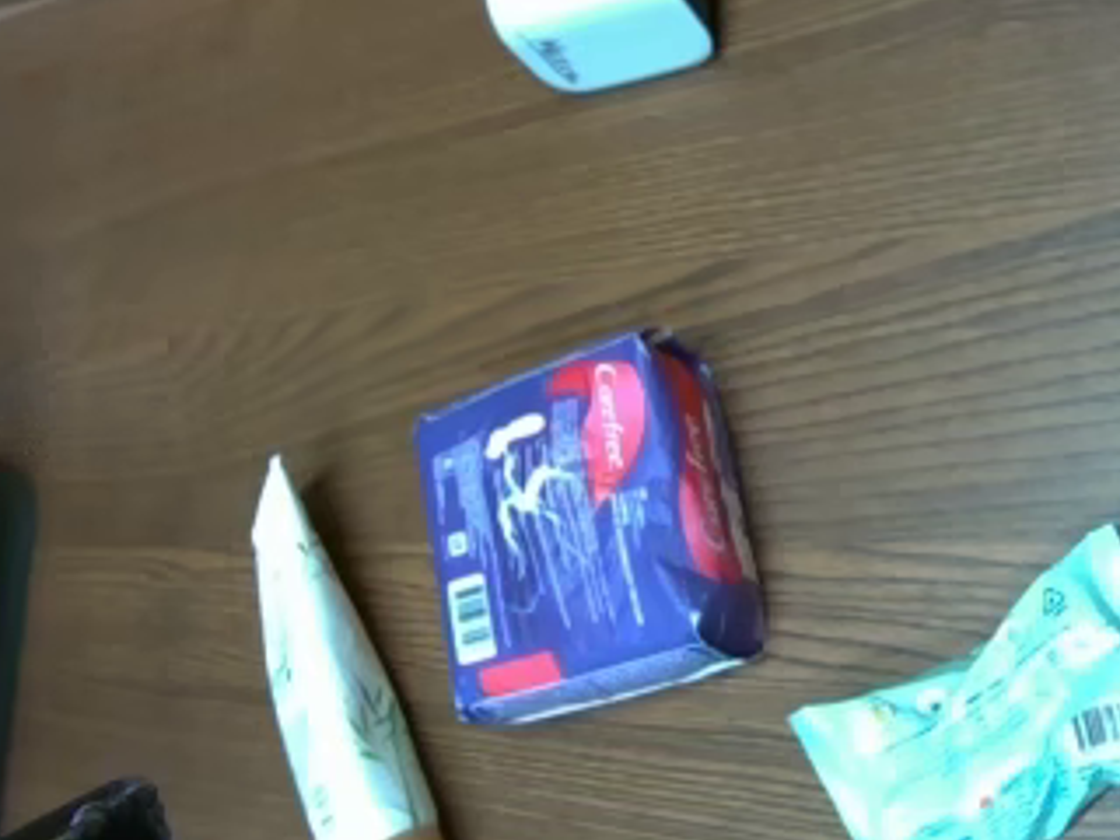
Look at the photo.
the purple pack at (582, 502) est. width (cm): 12.7
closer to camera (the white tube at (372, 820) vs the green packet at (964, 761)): green packet
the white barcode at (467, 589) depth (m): 0.449
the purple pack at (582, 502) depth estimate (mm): 423
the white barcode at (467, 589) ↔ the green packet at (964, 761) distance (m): 0.200
